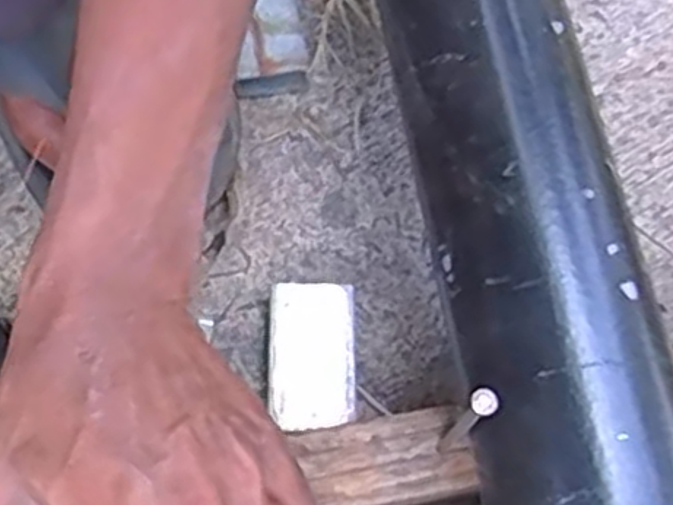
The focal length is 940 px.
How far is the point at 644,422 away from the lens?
0.302m

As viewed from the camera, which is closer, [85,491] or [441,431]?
[85,491]

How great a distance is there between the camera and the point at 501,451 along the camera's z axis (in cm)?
32.1

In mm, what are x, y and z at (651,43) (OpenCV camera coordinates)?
(166, -111, 508)

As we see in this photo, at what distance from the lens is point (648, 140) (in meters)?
0.488

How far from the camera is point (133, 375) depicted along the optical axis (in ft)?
0.940

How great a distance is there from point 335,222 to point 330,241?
0.034 ft

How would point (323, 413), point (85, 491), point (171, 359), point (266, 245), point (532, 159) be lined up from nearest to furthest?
1. point (85, 491)
2. point (171, 359)
3. point (532, 159)
4. point (323, 413)
5. point (266, 245)

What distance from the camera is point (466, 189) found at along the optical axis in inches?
13.21

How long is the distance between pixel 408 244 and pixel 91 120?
0.205 metres

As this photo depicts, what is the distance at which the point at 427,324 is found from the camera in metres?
0.443

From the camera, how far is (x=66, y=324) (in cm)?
28.8

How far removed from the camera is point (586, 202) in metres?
0.332

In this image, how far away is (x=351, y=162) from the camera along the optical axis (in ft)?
1.542

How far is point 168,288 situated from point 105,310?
2.2 cm

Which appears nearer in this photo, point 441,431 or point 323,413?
point 441,431

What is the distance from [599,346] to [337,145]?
0.200 meters

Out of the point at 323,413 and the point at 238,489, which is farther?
the point at 323,413

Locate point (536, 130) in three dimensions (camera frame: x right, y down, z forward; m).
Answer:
(0.073, -0.045, 0.349)

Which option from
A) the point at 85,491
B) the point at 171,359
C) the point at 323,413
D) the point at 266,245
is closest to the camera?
the point at 85,491

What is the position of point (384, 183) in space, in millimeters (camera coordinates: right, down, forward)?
(23, -34, 467)

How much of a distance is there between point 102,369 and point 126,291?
0.027 meters

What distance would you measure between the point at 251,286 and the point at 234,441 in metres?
0.160
